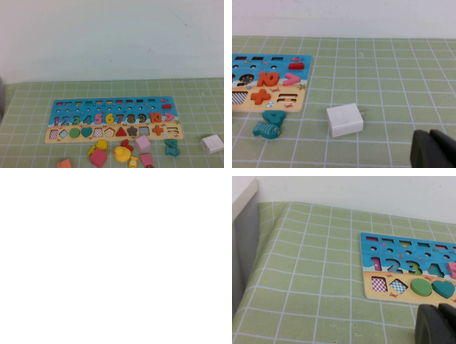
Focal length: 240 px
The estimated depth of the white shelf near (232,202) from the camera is 47.2 cm.
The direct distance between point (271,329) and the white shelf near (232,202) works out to 28.7 cm.
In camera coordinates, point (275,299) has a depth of 34.7 cm.
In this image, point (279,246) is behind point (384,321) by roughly 10.0 cm.
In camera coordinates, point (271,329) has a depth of 30.9 cm.
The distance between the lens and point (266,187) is 58.1 cm.
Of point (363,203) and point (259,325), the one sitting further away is point (363,203).
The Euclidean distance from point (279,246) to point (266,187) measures 21.2 cm.
